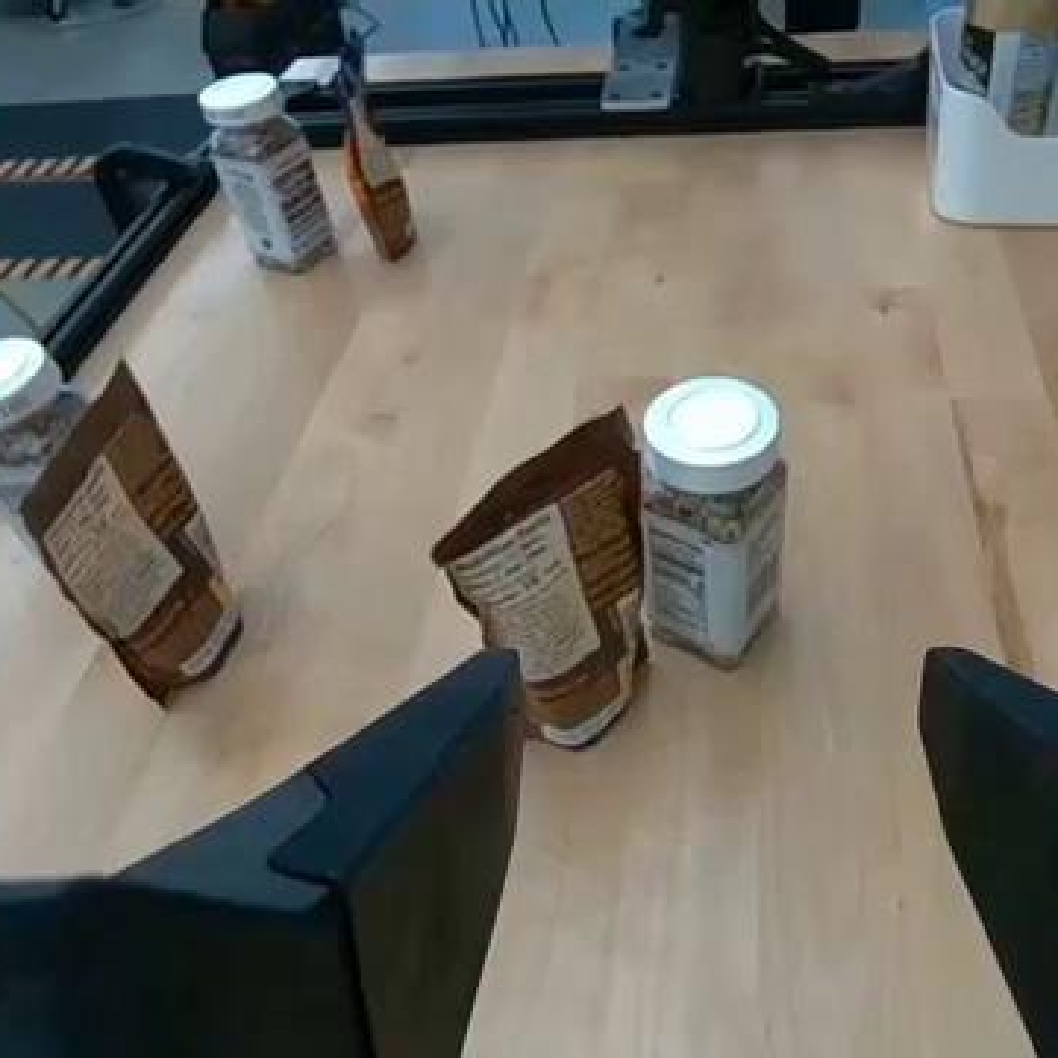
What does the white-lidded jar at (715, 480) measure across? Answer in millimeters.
48 millimeters
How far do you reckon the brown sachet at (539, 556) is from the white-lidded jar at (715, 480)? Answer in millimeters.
60 millimeters
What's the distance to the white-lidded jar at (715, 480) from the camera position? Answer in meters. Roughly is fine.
0.30 meters
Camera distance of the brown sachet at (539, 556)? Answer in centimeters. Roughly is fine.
30 centimeters
